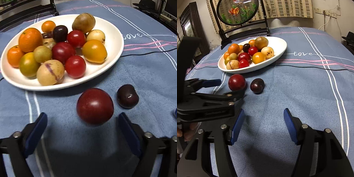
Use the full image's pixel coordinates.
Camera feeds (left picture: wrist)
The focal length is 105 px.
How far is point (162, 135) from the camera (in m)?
0.10
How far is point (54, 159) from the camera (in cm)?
9.9
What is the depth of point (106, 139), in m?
0.11
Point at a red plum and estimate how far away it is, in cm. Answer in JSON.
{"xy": [95, 105], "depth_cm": 10.4}
